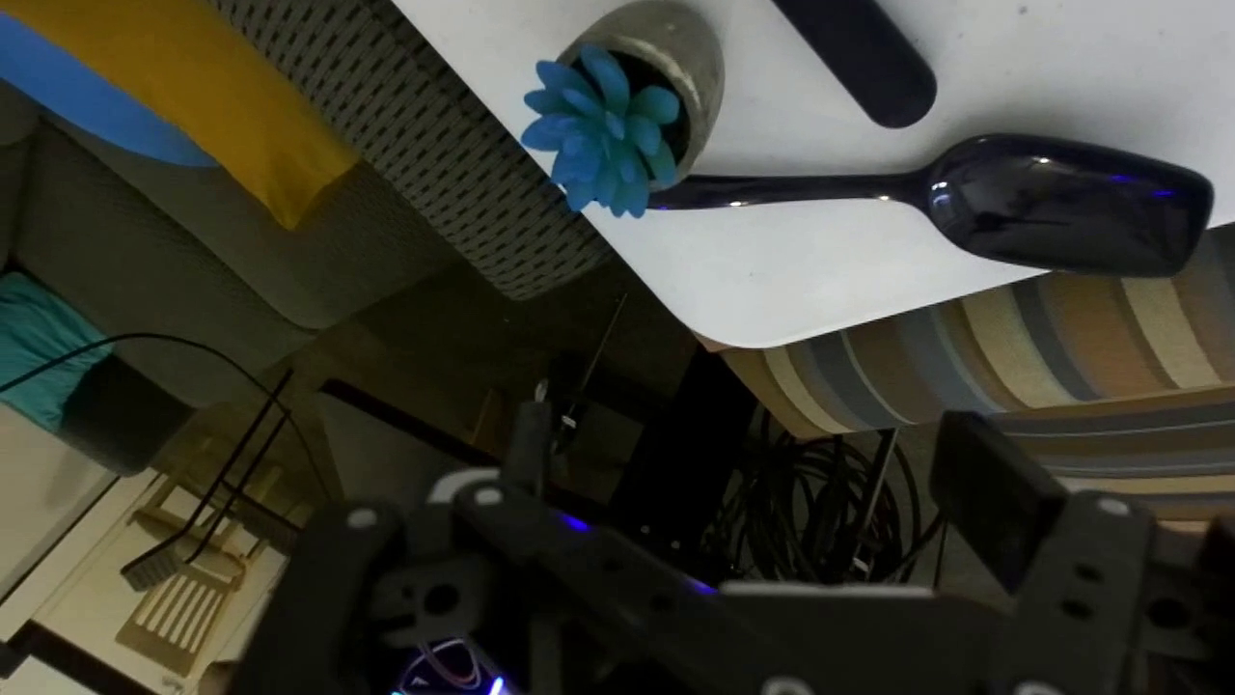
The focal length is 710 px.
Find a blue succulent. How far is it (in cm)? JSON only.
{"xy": [593, 126], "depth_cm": 24.0}
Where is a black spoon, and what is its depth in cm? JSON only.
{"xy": [1048, 204], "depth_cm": 24.1}
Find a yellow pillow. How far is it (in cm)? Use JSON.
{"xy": [165, 49], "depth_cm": 54.6}
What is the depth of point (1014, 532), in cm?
12.9
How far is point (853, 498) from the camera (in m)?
0.59
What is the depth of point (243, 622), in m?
3.05
